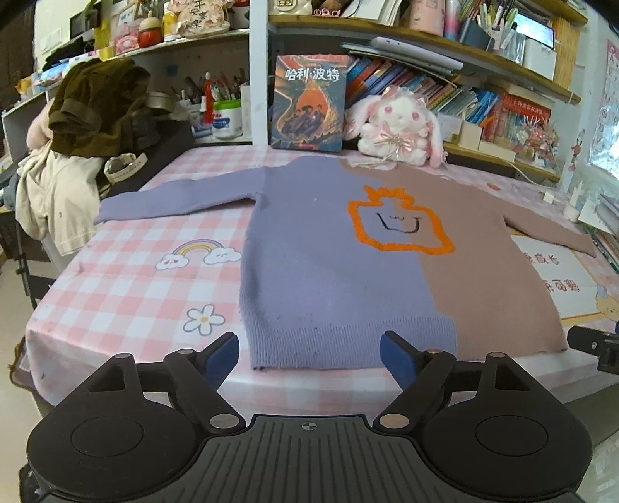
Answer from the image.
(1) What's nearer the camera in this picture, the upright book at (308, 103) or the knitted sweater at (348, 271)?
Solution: The knitted sweater.
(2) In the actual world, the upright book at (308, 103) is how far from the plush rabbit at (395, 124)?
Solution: 0.197 m.
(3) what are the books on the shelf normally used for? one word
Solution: Reading
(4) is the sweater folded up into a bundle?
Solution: No, it's spread out flat on the table.
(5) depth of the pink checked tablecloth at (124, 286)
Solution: 0.277 m.
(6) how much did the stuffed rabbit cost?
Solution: Can't tell from a photo.
